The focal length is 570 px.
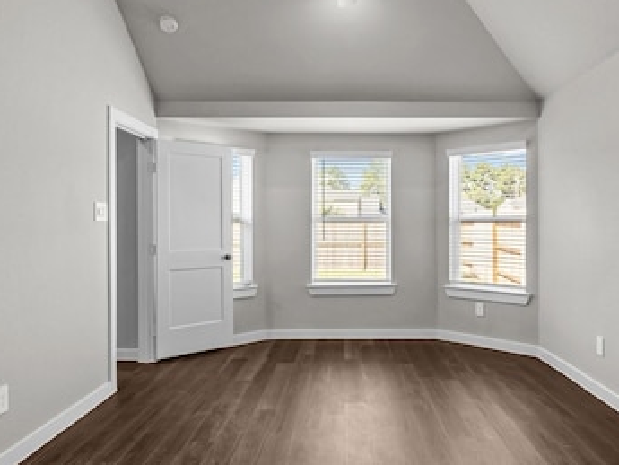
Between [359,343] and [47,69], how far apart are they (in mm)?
3698

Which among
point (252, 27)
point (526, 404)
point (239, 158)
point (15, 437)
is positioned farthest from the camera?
point (239, 158)

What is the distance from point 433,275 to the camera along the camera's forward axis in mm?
5778

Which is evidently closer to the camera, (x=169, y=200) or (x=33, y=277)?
(x=33, y=277)

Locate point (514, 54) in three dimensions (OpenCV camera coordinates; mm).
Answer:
(1655, -1434, 4408)

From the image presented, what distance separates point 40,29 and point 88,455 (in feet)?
7.51

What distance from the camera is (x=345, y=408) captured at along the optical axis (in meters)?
3.70

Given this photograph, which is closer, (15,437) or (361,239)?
(15,437)

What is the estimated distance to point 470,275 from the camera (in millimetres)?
5501

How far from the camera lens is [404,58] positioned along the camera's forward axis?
4.56 m

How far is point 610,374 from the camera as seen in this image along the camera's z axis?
11.8 ft

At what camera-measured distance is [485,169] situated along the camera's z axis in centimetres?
533

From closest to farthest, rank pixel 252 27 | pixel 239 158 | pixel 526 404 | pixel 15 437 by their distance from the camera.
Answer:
1. pixel 15 437
2. pixel 526 404
3. pixel 252 27
4. pixel 239 158

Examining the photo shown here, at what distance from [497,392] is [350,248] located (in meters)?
2.31

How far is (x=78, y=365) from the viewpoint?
12.0 feet

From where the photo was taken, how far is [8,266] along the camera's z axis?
9.47 feet

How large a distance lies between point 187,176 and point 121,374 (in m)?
1.75

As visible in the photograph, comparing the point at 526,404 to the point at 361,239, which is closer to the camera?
the point at 526,404

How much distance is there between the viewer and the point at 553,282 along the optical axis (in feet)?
15.0

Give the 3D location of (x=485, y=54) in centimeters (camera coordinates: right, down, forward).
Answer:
(145, -146, 450)

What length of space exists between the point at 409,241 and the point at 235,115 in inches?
85.5

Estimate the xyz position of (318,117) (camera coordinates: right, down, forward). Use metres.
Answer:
(0.09, -1.01, 4.90)

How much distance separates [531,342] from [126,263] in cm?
365
